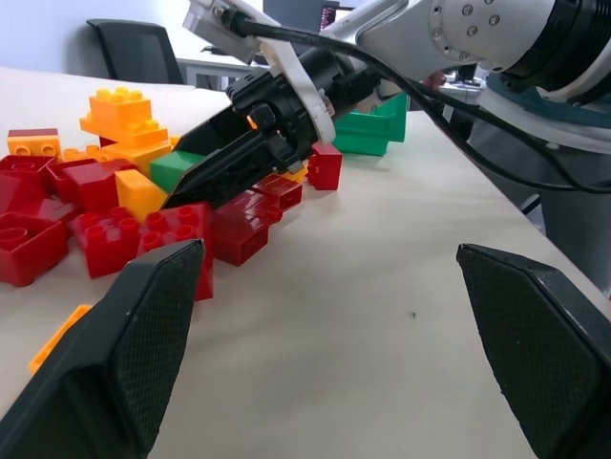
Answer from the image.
Okay, how far behind the surface at (380, 63) does the surface at (326, 241) sit? In centimetres, please. Roughly is fine. Answer in JSON.
Answer: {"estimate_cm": 6}
Estimate the distance from the camera to the green block at (176, 170). In centimetres, please. Roughly is fine. Answer in JSON.
Answer: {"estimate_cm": 23}
How far apart are the green block at (176, 170) and the surface at (97, 316) in real space, point to point? In centimetres, please. Roughly is fine. Answer in JSON.
Answer: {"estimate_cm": 18}
Given the surface at (290, 117) and the surface at (97, 316), return the one farther from the camera. Answer in JSON.
Answer: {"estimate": "surface at (290, 117)"}
Which has the lower depth value, the surface at (497, 220) or the surface at (68, 183)? Answer in JSON.
Answer: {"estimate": "surface at (68, 183)"}
I'd like the distance from the camera to the surface at (131, 163). In centimetres, please. Roughly is fine. Answer in JSON.
Answer: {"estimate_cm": 25}
